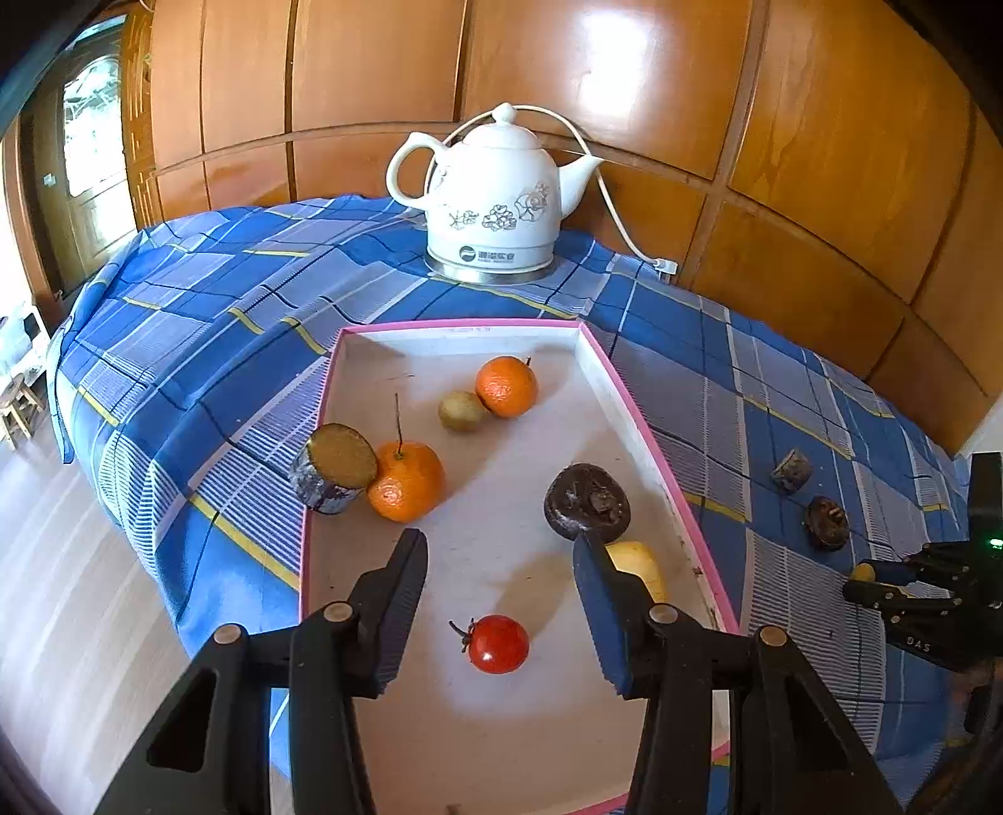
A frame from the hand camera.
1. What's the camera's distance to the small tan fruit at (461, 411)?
225 mm.
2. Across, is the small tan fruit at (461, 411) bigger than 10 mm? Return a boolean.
True
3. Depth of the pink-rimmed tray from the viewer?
129 mm.
